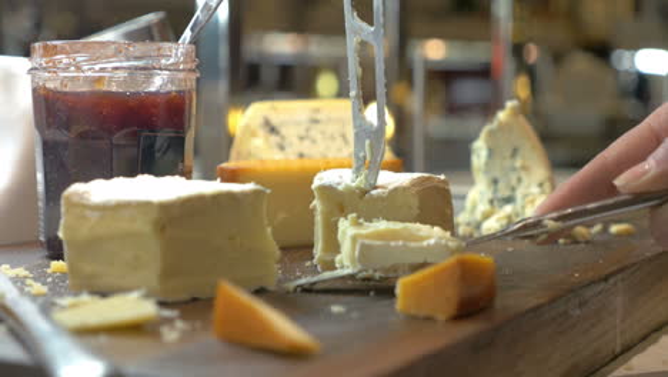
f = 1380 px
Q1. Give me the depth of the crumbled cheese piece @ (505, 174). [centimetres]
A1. Its depth is about 85.6cm.

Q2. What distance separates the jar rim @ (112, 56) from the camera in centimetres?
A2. 67.3cm.

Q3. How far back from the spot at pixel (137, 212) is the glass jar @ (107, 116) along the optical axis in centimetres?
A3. Close to 9.9cm.

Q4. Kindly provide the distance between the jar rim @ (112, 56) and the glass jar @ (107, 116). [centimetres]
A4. Best guess: 2.9cm.

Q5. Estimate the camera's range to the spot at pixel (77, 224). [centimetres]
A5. Its depth is about 59.2cm.

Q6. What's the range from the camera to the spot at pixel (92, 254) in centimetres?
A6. Estimated at 59.0cm.

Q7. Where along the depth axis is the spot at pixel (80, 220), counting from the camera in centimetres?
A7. The depth is 59.1cm.

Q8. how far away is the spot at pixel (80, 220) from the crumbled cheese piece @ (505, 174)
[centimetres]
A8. The distance is about 34.2cm.

